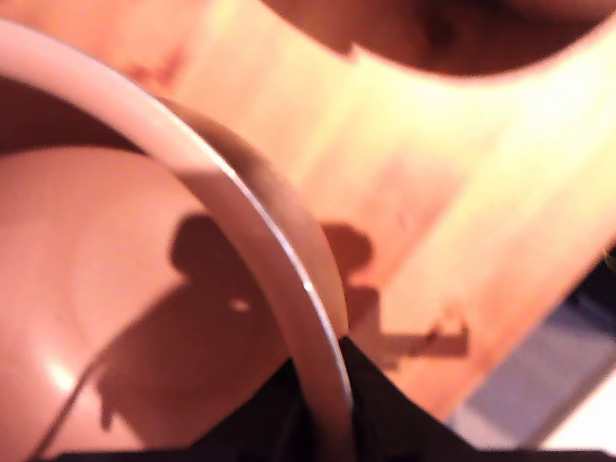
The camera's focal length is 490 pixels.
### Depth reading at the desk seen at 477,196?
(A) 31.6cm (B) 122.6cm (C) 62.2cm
A

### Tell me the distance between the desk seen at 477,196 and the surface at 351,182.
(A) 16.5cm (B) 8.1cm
B

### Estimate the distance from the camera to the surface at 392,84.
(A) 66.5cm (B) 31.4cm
B

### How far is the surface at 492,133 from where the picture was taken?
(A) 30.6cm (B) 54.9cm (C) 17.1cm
A

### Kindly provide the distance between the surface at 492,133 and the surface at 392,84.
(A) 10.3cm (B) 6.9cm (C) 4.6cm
B

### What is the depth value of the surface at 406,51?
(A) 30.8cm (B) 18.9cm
A

